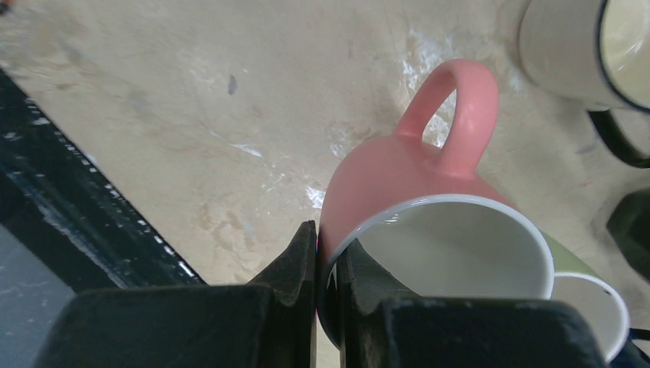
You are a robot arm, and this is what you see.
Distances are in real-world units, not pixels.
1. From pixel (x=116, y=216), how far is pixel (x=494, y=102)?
Straight line: 31.0 cm.
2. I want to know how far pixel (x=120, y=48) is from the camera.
24.5 cm or so.
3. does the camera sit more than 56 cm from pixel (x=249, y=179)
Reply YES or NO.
NO.
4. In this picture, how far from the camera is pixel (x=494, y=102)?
Close to 10.1 cm.
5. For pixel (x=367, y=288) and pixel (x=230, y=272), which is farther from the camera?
Pixel (x=230, y=272) is further.
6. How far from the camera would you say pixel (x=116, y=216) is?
Approximately 29.1 cm.
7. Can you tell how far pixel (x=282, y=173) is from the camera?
Somewhere near 27.1 cm.
